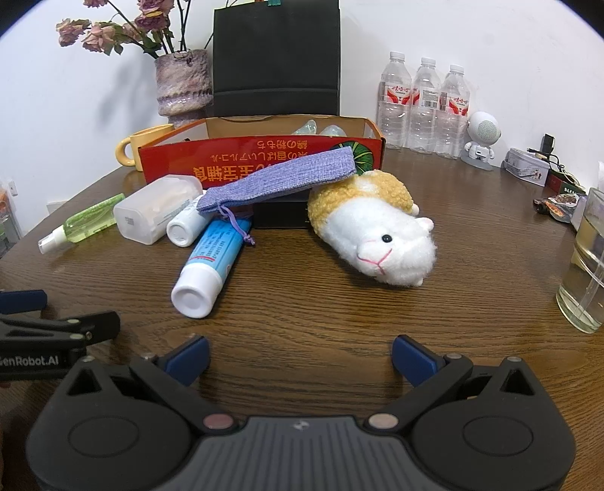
How much farther off is the red cardboard box at (241, 158) than the blue tube at (211, 260)? 13.3 centimeters.
For this image, determine the depth of the plush hamster at (377, 234). 17.3 centimeters.
Would the small white bottle at (185, 227) be more than 10 centimeters from the camera in this shot? (yes/no) Yes.
How far does the black box at (281, 215) lie from the point of view of this shot? 25.2 centimeters.
Guess how far the purple cloth pouch at (275, 182) is from the lens. 21.6 centimeters.
Say whether the green spray bottle at (88, 219) is located less than 60 centimeters from the camera that shot this. (yes/no) Yes.
What's the camera's distance to the frosted plastic case at (155, 213)? 23.6 centimeters.
